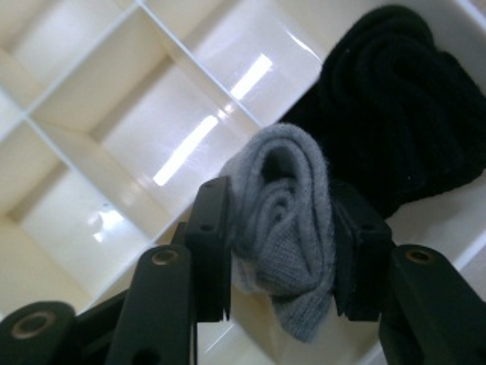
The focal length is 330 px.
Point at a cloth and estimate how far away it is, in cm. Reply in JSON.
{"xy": [409, 130], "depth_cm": 9.5}
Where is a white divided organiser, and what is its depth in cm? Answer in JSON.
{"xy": [99, 99], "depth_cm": 14.4}
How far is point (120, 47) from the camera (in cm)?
12.7
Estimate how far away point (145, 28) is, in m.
0.128
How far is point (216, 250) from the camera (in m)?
0.072
